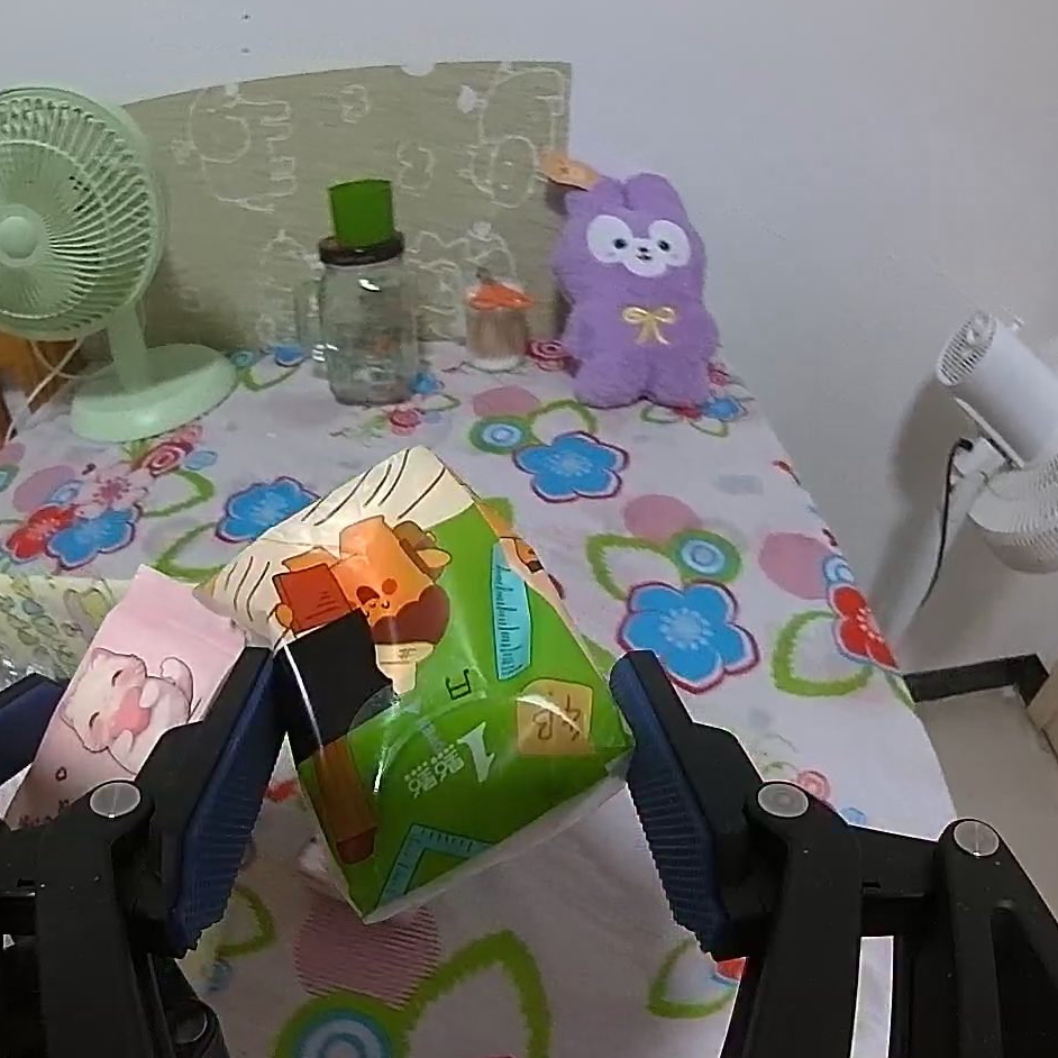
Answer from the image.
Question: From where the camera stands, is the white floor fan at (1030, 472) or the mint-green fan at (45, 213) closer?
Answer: The mint-green fan

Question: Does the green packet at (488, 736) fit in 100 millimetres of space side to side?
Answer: Yes

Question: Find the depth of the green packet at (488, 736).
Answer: 10.1 centimetres

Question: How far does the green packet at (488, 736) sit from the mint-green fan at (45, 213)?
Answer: 48.4 centimetres

